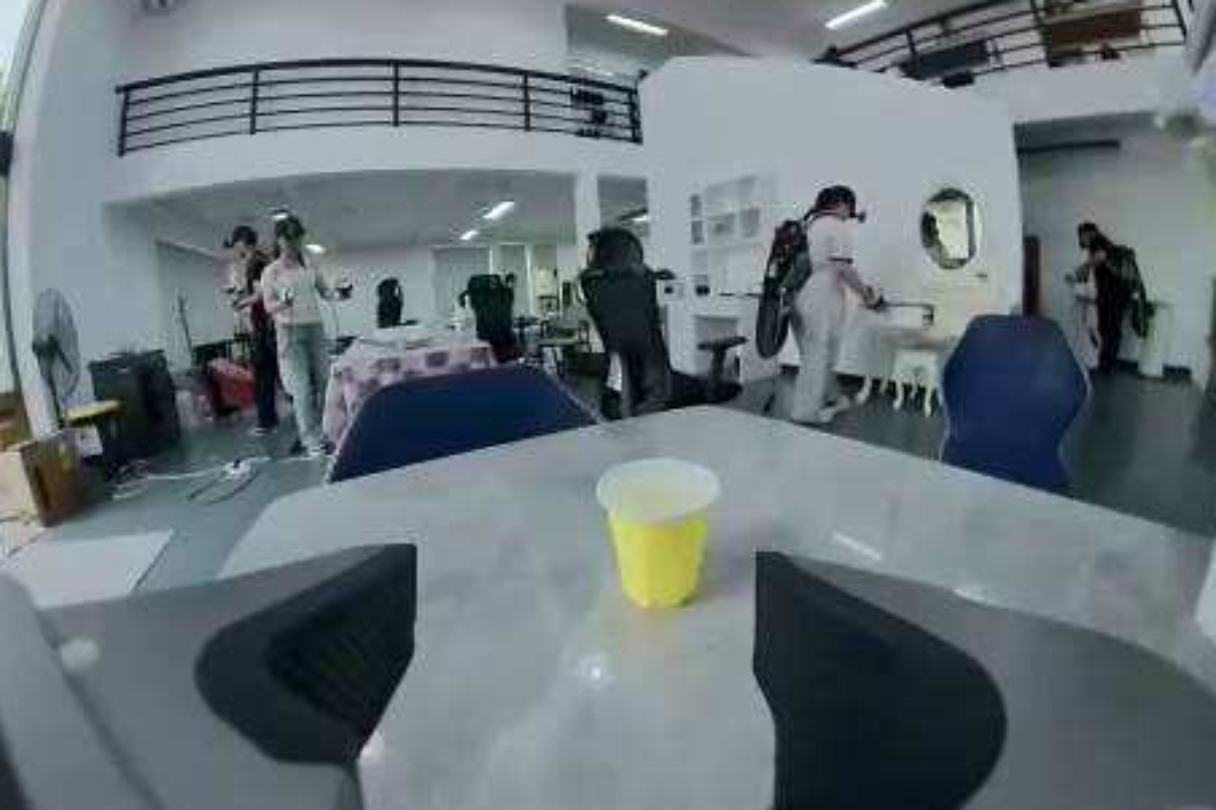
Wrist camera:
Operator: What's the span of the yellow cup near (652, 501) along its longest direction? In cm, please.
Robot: 9.6
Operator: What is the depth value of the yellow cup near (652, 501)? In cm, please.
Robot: 24.1
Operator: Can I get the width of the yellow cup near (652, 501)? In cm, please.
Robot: 5.4
